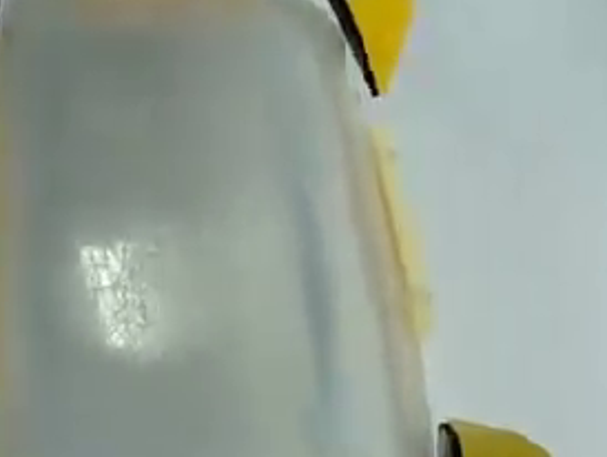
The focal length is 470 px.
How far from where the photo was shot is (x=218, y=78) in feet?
0.628

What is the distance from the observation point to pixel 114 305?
15.1cm

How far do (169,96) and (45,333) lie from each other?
0.106 m

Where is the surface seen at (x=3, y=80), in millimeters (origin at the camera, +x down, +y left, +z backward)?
(-65, 129, -167)

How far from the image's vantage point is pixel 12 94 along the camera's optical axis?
16.5 centimetres

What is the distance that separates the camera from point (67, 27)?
0.188m

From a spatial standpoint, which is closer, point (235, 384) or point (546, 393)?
point (235, 384)

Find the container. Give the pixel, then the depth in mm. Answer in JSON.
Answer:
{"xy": [176, 307], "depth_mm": 157}

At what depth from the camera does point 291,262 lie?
0.575 ft

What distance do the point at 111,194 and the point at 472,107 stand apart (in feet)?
0.682

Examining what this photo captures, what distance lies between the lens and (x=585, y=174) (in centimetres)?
28.5

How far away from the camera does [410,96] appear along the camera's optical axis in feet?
0.808

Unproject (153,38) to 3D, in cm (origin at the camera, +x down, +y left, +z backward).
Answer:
(-8.9, 6.6, -19.7)

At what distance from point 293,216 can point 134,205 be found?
0.200 feet

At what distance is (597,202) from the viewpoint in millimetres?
280

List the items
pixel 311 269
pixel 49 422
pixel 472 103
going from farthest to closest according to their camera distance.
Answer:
1. pixel 472 103
2. pixel 311 269
3. pixel 49 422

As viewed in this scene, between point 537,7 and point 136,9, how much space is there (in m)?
0.332

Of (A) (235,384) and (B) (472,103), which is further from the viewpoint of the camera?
(B) (472,103)
